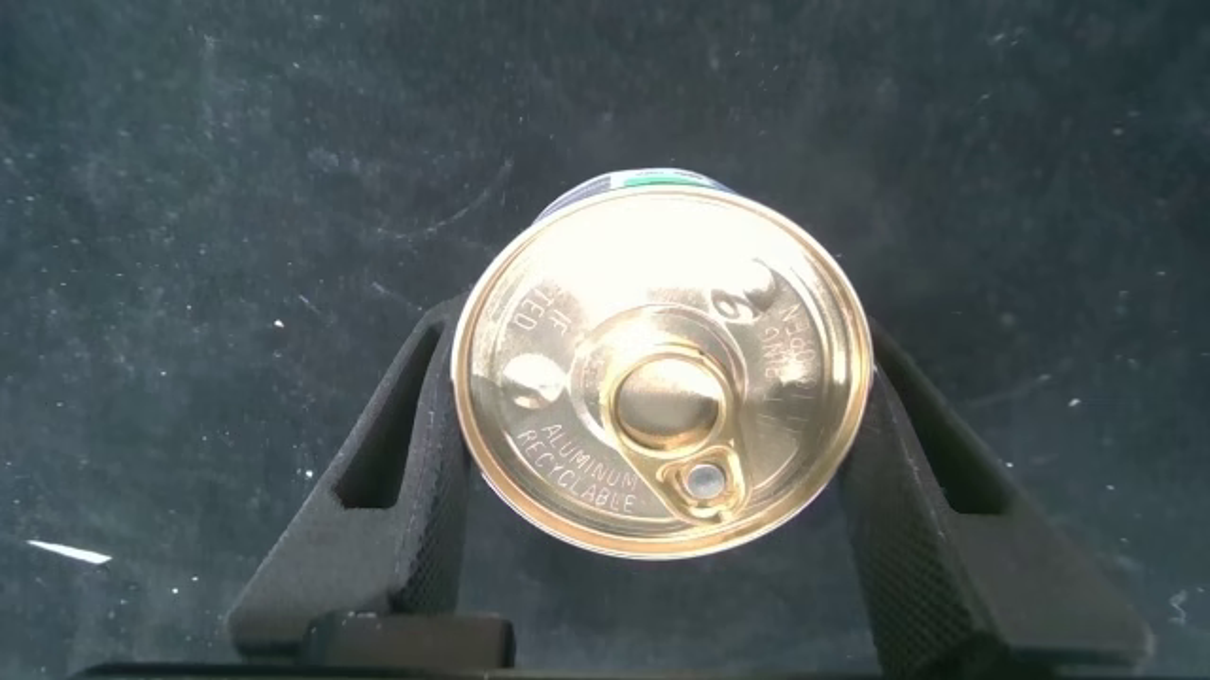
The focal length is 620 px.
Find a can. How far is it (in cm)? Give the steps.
Pixel: (666, 356)
Opposite edges: (481, 281), (839, 460)
Size in the image = √((839 - 481)² + (460 - 281)²) = 400 px
Physical size ≈ 6.2 cm
Distance = focal length × physical size / size in the image = 620 × 6.2 / 400 = 9.6 cm
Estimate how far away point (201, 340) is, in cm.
13.6
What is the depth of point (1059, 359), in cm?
13.1
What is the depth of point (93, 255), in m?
0.129
